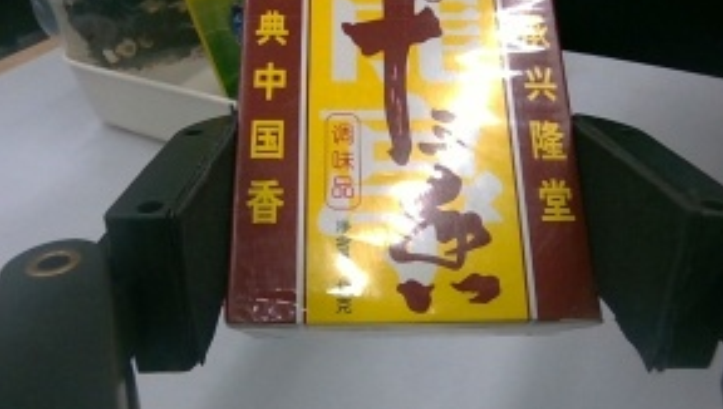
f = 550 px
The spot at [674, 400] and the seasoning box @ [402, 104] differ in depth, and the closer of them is the seasoning box @ [402, 104].
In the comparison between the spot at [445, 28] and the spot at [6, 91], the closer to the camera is the spot at [445, 28].
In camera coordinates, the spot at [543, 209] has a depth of 82 mm.
